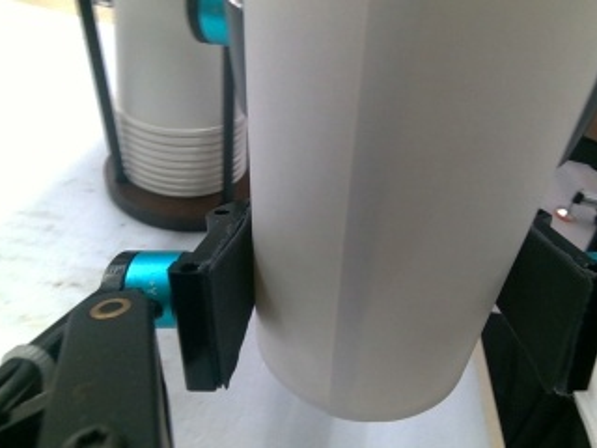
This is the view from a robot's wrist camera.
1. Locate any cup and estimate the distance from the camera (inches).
(x=390, y=187), 2.3 inches
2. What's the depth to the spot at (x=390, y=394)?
Around 3.3 inches
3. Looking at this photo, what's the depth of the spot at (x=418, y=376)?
Around 3.3 inches
